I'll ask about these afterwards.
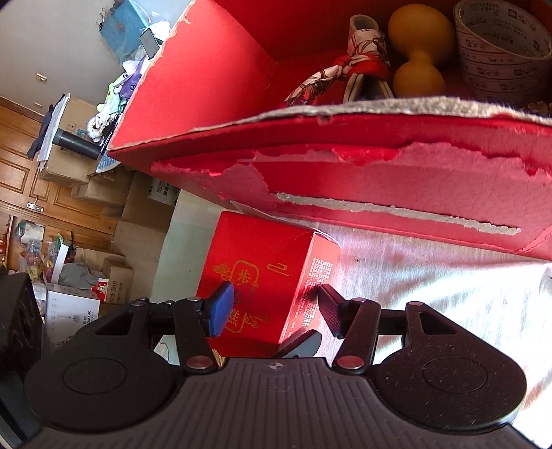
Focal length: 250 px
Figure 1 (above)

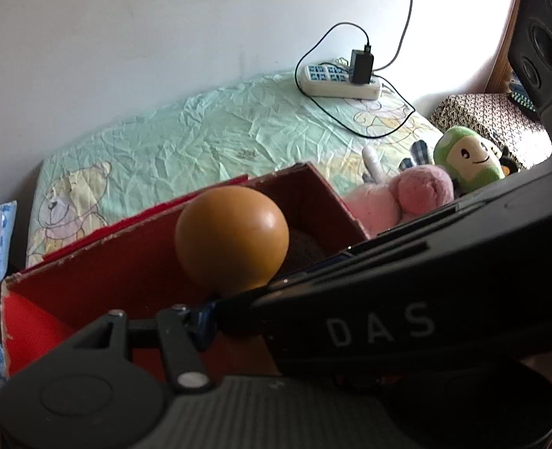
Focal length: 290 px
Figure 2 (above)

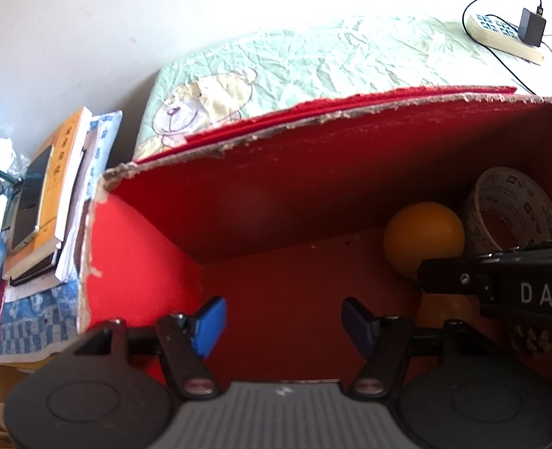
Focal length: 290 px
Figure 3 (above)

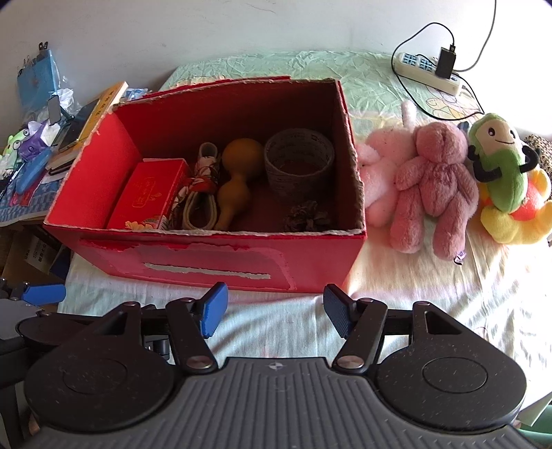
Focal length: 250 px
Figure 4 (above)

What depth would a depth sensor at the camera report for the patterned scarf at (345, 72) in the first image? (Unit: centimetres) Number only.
15.6

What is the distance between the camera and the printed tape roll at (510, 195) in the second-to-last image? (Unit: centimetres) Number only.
17.4

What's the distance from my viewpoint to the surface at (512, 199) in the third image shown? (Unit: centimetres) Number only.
17.5

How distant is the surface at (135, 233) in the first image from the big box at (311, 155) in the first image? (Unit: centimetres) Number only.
215.0

